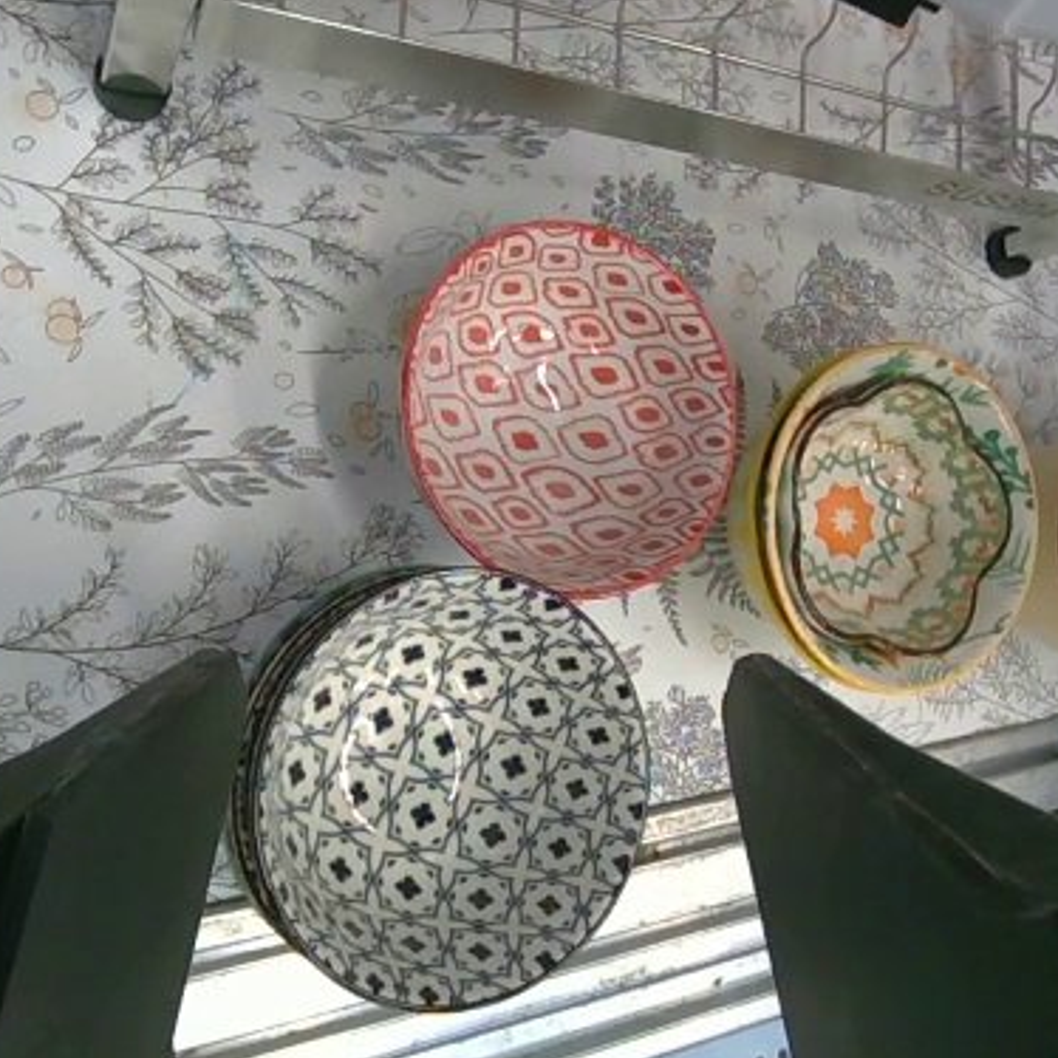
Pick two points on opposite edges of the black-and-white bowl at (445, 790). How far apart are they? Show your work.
Real span ≈ 11.1 cm
Opposite edges: (439, 570), (439, 1011)
Span in pixels = 1011 - 570 = 441 px
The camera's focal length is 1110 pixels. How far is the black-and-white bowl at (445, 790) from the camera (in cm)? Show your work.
Distance = focal length * real span / span in pixels = 1110 * 11.1 / 441 = 27.9 cm
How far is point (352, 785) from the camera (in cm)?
27.9
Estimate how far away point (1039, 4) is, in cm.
20.3
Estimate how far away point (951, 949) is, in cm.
7.7
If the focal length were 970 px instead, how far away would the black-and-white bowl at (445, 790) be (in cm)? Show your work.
Distance = focal length * real span / span in pixels = 970 * 11.1 / 441 = 24.4 cm
